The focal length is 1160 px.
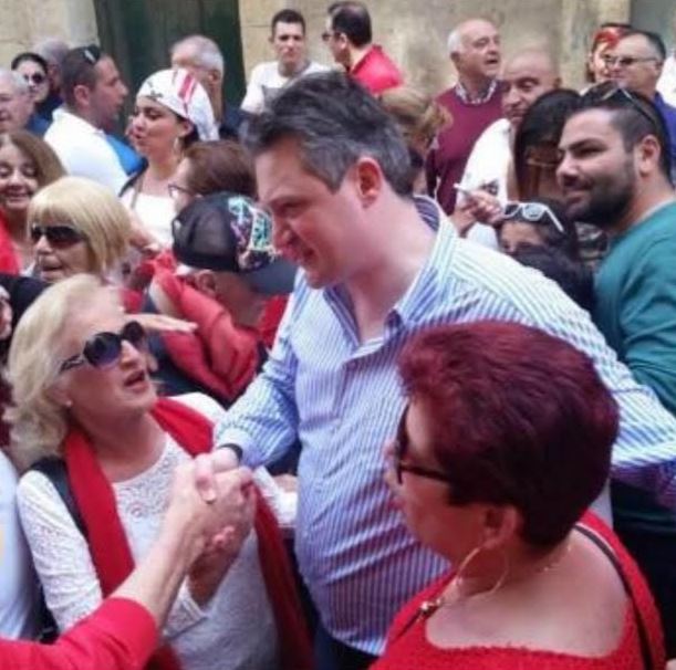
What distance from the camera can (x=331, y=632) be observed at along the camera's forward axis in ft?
7.38

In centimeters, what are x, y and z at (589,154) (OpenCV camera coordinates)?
(63, -46, 291)

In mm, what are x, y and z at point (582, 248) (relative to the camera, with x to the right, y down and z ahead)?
(658, -234, 3109)

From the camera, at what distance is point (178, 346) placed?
2.84 meters

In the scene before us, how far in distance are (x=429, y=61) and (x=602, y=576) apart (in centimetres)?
856

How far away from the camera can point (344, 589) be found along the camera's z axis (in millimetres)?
2156

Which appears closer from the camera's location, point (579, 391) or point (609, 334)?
point (579, 391)

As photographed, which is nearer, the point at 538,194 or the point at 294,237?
the point at 294,237

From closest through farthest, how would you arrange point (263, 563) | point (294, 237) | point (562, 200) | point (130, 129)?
point (294, 237) → point (263, 563) → point (562, 200) → point (130, 129)

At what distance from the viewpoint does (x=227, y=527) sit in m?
2.19

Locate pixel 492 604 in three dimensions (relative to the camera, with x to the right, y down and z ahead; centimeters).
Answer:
(19, 34, 145)

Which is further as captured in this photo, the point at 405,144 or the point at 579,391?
the point at 405,144

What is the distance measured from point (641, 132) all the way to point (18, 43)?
8.23 m

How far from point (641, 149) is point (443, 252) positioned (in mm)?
1060

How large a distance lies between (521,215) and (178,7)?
7.91 meters

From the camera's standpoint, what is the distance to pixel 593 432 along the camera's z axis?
4.61 ft

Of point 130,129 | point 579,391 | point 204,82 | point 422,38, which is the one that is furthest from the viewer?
point 422,38

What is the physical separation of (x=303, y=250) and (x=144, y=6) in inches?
358

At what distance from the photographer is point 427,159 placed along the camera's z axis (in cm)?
526

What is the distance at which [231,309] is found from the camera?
10.1 feet

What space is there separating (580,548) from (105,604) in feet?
2.71

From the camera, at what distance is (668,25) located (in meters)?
9.40

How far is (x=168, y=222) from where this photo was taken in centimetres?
448
